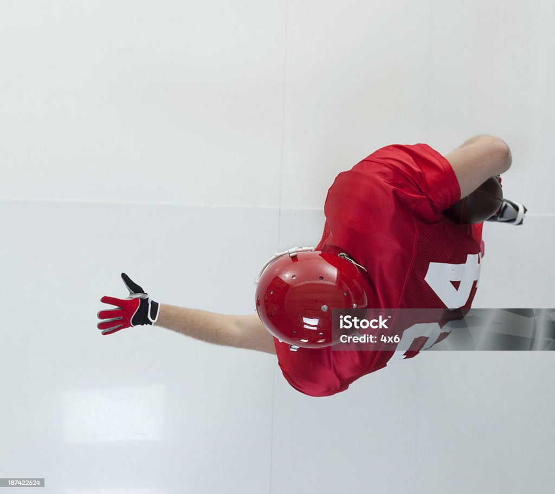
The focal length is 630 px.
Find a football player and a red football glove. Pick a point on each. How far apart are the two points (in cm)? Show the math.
Football player: pixel (356, 264), depth: about 167.6 cm
Red football glove: pixel (128, 309), depth: about 188.9 cm
Offset in the image plane: about 67.6 cm
Depth offset = 188.9 - 167.6 = 21.3 cm
Distance = sqrt(offset in the image plane^2 + depth offset^2) = sqrt(67.6^2 + 21.3^2) = 70.9 cm
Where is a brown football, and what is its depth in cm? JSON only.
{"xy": [477, 204], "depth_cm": 184.8}
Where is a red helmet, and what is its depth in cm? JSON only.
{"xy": [308, 295], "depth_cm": 158.4}
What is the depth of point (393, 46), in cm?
236.5
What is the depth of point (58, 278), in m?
2.291
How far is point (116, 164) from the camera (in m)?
2.303
